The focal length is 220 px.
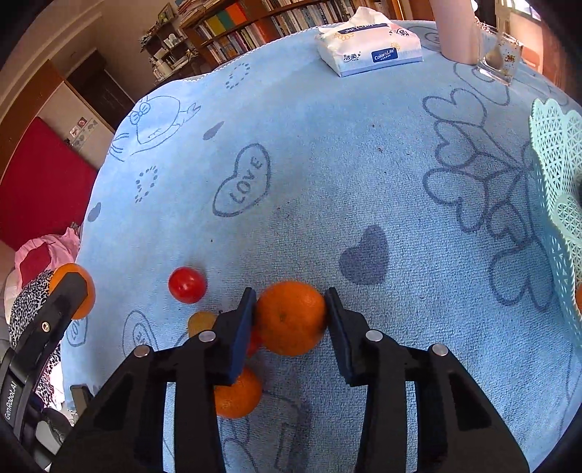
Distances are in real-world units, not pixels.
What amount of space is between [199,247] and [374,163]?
157 millimetres

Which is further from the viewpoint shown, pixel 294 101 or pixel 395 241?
pixel 294 101

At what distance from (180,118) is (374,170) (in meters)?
0.37

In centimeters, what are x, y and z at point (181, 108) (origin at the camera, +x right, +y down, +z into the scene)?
(-20.7, -25.1, 34.5)

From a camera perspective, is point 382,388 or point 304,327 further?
point 304,327

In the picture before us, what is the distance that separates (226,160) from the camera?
0.718 feet

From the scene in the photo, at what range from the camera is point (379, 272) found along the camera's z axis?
0.395 feet

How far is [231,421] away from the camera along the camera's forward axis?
0.354ft

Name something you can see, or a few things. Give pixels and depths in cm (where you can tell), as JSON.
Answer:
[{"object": "tangerine", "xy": [291, 317], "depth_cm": 10.1}, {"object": "mint lattice basket", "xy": [556, 171]}, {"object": "tissue pack", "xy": [367, 55], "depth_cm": 18.5}, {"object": "glass", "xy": [500, 60]}, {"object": "small brown fruit", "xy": [201, 322], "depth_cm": 12.9}, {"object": "red tomato", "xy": [187, 285], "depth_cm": 14.9}]

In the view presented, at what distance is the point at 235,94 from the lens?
29.6cm

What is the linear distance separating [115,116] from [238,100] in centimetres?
427.4

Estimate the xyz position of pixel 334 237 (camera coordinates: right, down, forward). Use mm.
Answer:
(29, 0, 141)

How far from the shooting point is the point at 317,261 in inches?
5.47

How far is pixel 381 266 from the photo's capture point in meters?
0.12

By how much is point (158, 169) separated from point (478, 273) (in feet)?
1.22

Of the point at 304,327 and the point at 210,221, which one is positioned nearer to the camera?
the point at 304,327

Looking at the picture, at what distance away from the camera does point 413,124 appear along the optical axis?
150mm

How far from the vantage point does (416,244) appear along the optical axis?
0.12m
